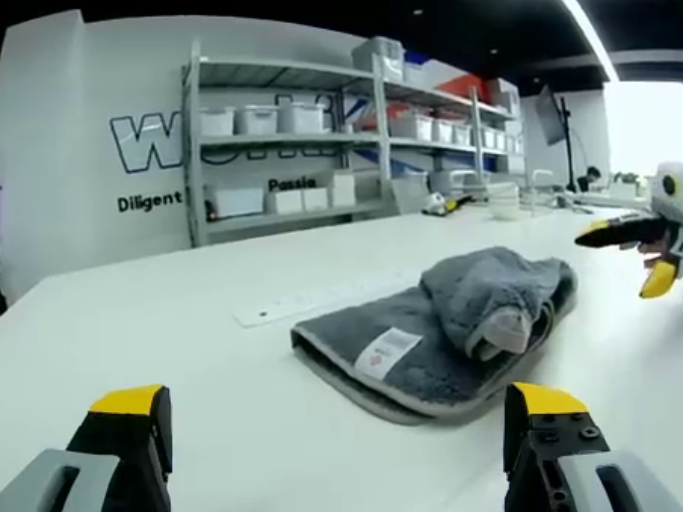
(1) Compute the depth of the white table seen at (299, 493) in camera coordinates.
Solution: 0.4 ft
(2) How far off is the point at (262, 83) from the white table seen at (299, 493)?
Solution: 9.1 ft
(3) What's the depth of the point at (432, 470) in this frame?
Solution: 0.5 ft
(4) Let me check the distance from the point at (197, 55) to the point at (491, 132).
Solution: 11.3 ft
